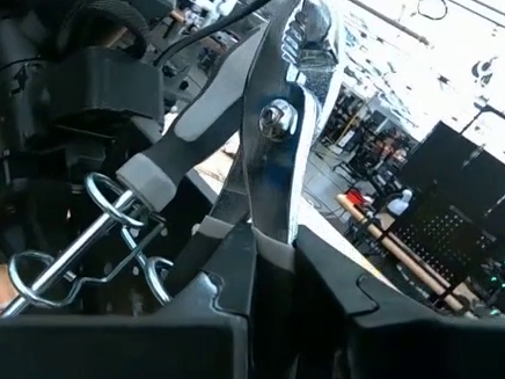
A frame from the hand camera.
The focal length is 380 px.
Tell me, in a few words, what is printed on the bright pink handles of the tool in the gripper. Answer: The handles aren't pink; they're black and grey.
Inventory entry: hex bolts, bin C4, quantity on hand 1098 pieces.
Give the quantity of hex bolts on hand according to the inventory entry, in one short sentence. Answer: There are 1098 pieces on hand.
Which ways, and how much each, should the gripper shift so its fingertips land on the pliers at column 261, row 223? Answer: That's 0.4cm to the left, 1.2cm up and 1.5cm back.
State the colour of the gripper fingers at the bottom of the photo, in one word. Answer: Black
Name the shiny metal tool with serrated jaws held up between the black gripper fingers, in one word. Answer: Pliers
